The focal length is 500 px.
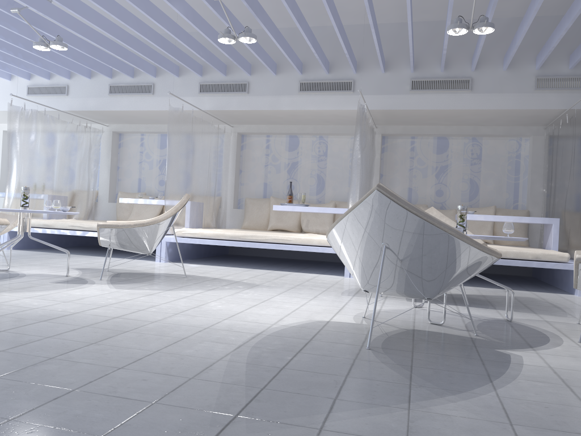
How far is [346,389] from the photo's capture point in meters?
1.71

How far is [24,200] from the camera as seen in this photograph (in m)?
4.09

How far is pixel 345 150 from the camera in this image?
24.8 feet

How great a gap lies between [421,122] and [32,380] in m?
6.13

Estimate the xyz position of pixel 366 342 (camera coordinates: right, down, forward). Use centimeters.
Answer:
(37, 60, 242)

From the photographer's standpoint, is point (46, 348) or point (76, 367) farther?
point (46, 348)

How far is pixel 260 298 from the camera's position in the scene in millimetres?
3553

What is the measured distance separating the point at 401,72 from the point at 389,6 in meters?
0.80

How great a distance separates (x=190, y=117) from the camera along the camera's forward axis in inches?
252

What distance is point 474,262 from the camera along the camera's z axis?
7.80ft

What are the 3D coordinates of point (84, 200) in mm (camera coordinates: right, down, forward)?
(-3208, -279, 7849)

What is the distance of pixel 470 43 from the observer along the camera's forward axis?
5990 mm

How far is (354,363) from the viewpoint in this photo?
204cm

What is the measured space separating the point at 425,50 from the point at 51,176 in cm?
531

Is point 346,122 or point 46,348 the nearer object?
point 46,348

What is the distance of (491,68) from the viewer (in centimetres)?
593

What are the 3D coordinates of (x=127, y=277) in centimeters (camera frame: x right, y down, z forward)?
(-140, 51, 434)

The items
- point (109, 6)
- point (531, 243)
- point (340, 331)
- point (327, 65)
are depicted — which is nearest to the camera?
point (340, 331)

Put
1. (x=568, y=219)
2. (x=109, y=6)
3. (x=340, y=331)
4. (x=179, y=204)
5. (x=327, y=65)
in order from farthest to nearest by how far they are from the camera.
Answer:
(x=327, y=65)
(x=568, y=219)
(x=109, y=6)
(x=179, y=204)
(x=340, y=331)

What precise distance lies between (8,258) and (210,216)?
103 inches

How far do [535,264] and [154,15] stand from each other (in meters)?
4.41

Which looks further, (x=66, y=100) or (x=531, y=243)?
(x=66, y=100)

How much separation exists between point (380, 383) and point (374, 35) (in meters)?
4.06
